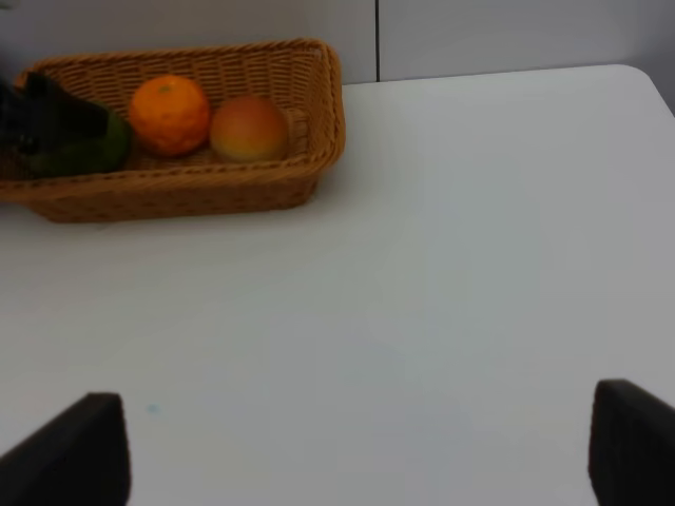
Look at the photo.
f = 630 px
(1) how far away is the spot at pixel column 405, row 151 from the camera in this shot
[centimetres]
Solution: 60.1 cm
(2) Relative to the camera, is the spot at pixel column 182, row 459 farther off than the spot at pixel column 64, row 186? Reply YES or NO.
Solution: NO
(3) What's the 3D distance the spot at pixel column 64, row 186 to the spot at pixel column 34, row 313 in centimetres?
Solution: 10.2 cm
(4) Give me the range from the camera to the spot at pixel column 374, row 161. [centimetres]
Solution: 59.4 cm
